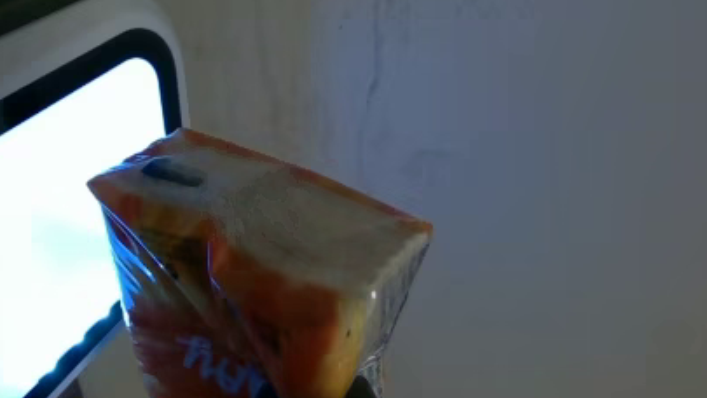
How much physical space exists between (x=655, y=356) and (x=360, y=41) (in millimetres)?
192

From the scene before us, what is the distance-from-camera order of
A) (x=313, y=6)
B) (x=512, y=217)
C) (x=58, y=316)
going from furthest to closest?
(x=512, y=217), (x=313, y=6), (x=58, y=316)

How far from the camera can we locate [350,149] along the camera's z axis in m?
0.204

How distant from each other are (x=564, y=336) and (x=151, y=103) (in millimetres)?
203

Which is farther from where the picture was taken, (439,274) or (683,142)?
(439,274)

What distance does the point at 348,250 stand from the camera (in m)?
0.085

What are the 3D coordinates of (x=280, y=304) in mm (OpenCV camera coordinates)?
(-10, 14, 76)

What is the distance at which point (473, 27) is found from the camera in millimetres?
177

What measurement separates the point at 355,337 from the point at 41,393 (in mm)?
87

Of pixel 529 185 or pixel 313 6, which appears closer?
pixel 313 6

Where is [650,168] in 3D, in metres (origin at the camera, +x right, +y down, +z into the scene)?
(0.101, -0.010, 0.202)

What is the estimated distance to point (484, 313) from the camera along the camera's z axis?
24.8 centimetres

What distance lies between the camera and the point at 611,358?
260 mm

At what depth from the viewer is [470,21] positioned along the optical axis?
0.579 feet

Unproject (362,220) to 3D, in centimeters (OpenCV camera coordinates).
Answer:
(0.1, 0.4, 9.2)

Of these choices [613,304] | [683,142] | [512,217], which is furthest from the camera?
[613,304]

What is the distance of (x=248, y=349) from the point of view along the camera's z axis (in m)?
0.090

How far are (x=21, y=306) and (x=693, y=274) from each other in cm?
23.2

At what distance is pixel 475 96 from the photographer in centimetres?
19.1

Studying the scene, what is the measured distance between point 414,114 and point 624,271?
10.8 centimetres

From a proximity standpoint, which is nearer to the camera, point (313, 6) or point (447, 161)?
point (313, 6)

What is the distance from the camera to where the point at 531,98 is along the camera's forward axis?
190mm

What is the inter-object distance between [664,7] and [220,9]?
131 millimetres
